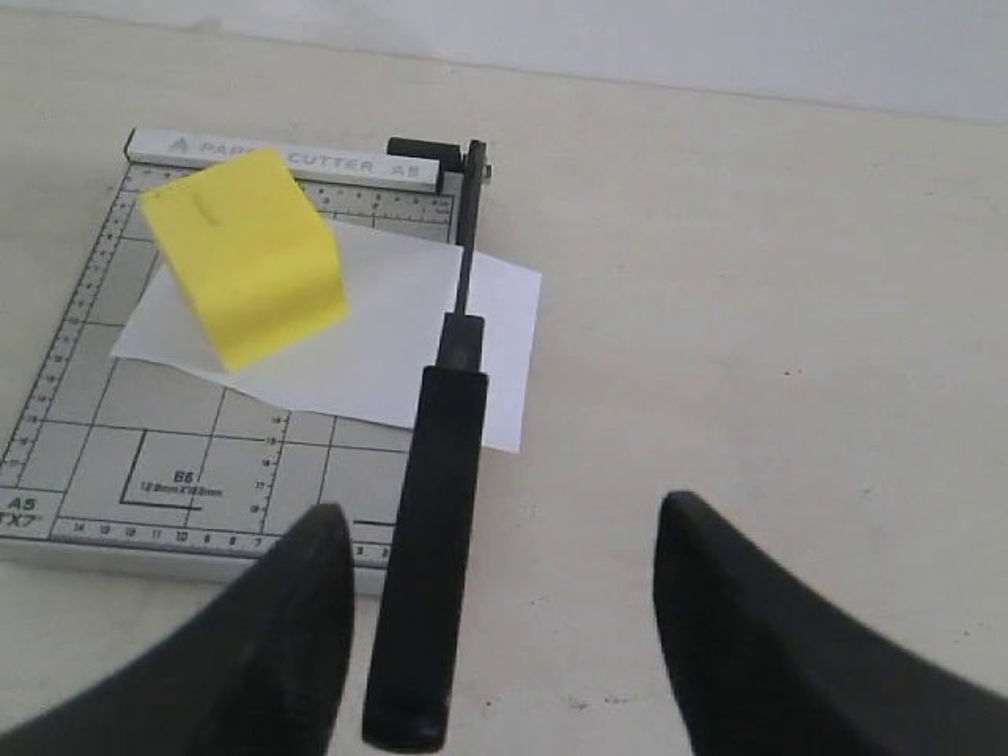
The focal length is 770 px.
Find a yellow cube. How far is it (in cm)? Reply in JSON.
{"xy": [249, 251], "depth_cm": 31.3}
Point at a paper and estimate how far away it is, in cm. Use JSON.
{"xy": [358, 369], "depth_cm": 35.3}
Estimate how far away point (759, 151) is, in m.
0.504
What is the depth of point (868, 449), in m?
0.391
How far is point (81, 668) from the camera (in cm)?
31.2
